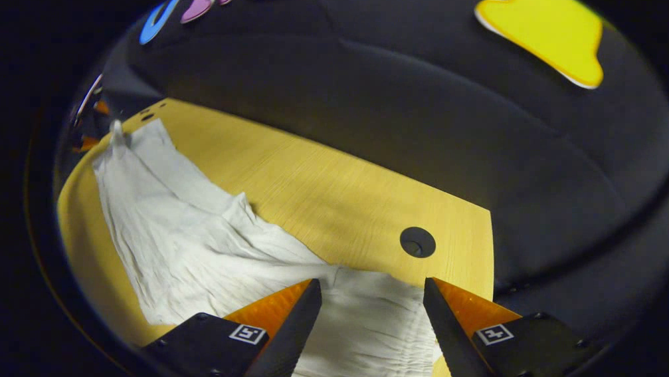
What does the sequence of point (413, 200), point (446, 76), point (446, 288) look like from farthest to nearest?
point (413, 200)
point (446, 76)
point (446, 288)

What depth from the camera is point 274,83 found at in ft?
1.029

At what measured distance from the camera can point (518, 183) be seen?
0.830 ft

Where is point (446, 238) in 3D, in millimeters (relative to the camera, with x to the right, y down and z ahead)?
(179, 93, 301)

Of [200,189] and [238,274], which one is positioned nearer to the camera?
[238,274]

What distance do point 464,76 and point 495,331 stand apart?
10.45 inches

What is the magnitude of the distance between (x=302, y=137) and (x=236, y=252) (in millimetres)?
308

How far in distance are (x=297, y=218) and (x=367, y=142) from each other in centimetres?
18.6

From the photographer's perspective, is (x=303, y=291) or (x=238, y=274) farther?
(x=238, y=274)

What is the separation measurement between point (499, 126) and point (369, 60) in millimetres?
195

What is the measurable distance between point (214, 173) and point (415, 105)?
0.344 m

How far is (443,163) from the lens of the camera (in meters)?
0.313

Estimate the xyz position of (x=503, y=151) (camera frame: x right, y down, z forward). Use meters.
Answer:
(0.238, -0.062, 0.229)

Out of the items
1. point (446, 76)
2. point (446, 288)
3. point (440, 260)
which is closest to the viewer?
point (446, 288)

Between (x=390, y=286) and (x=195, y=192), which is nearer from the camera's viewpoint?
(x=390, y=286)

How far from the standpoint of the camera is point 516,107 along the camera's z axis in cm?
16.8

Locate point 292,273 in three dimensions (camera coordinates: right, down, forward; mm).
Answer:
(-50, 107, 220)

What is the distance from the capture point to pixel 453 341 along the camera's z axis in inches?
2.47

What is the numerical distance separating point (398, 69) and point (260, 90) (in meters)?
0.253

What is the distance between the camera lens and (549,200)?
0.222 meters

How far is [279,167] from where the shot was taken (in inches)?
14.52

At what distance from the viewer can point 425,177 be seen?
0.362 metres

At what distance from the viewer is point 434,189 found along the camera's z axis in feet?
1.255
